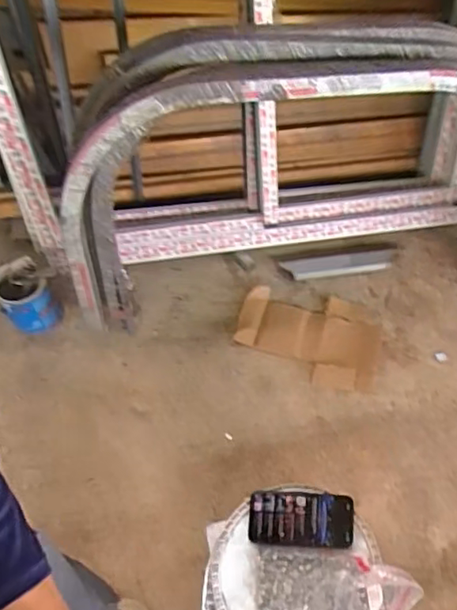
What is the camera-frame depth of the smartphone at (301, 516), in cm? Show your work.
Opposite edges: (249, 517), (354, 522)
Actual size across the view ~ 16.2 cm
Size in the image = sqrt((354 - 249)**2 + (522 - 517)**2) = 105 px
Focal length ~ 570 px
Depth = focal length * actual size / size in the image = 570 * 16.2 / 105 = 87.9 cm
